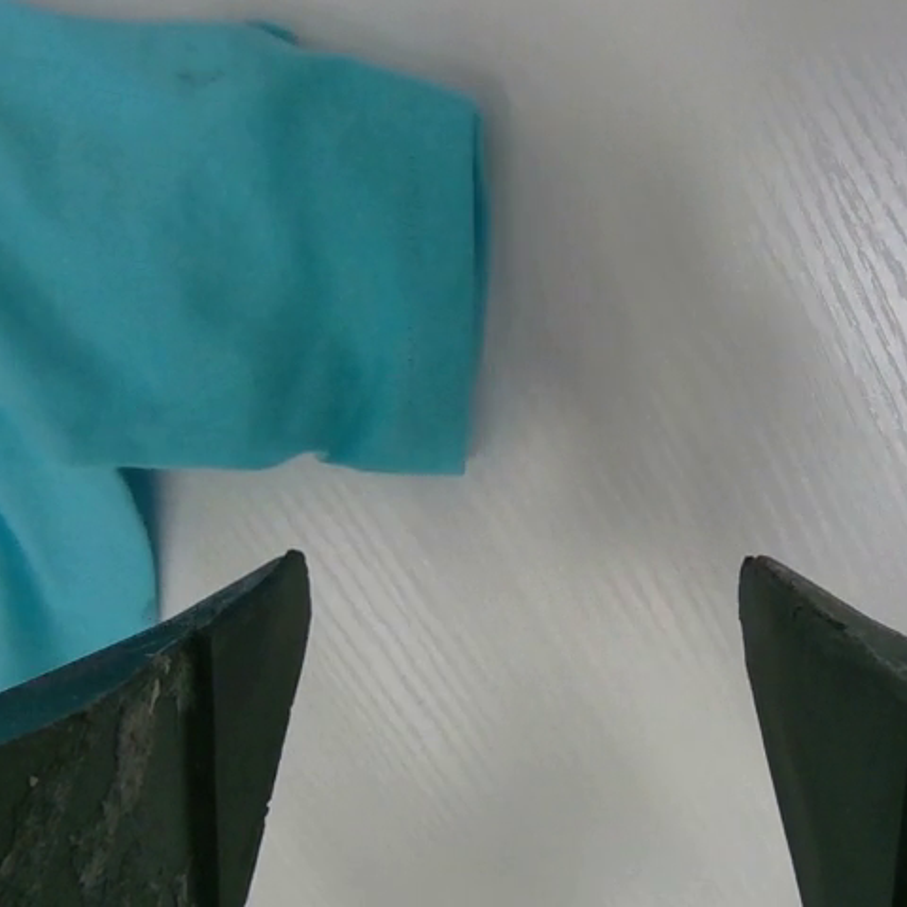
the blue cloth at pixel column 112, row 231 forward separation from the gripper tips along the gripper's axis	59 millimetres
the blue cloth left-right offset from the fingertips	82 millimetres left
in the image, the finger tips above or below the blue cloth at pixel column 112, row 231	below
